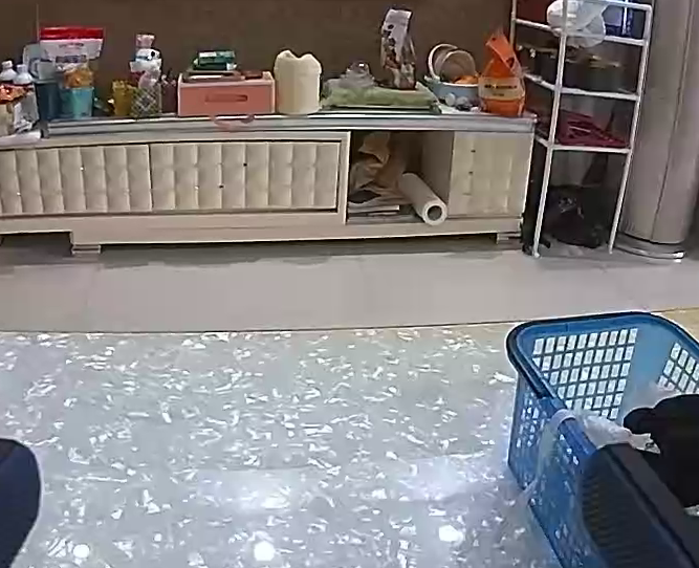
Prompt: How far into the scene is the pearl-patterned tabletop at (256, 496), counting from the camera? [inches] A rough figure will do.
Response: 20 in.

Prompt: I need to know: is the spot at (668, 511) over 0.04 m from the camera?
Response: Yep.

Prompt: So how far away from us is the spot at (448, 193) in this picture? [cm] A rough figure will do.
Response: 190 cm.

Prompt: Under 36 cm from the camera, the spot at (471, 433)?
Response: Nope.

